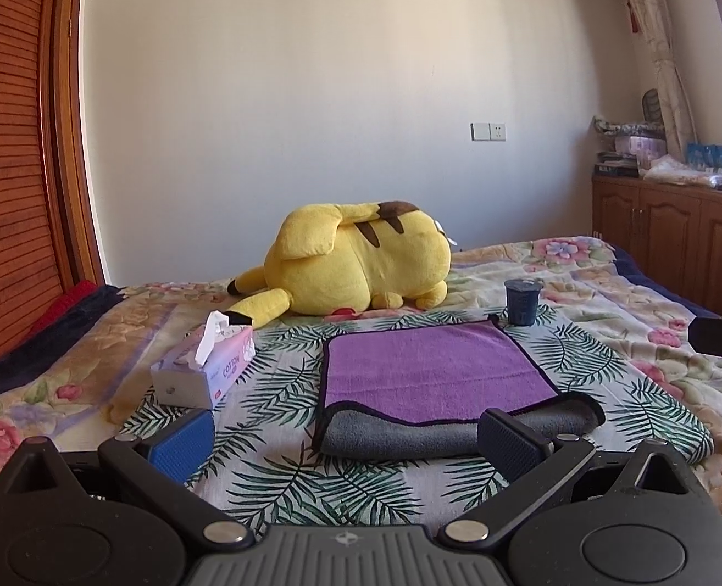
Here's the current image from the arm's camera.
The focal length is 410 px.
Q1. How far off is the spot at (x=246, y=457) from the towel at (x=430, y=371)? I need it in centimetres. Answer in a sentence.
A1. A straight line from the towel at (x=430, y=371) to the spot at (x=246, y=457) would be 24 cm long.

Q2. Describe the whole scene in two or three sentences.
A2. An open black gripper faces a bed covered with a floral blanket and a white cloth printed with green leaves. On the bed are a large yellow plush toy lying down, a box of tissues, a dark cup, and a purple cloth with its near edge folded over to show a grey underside. Behind the bed is a plain pale wall with an outlet, with orange-brown slatted wood on the left and a wooden cabinet with items on top on the right.

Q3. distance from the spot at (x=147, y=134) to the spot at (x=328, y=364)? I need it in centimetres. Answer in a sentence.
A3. The distance from the spot at (x=147, y=134) to the spot at (x=328, y=364) is 154 cm.

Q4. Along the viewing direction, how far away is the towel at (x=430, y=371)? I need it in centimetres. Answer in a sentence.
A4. From the lens, the towel at (x=430, y=371) is about 49 cm away.

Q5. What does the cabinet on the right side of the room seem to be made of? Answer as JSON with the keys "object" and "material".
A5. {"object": "cabinet", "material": "wood"}

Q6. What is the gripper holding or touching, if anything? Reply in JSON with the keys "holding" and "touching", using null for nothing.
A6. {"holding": null, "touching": null}

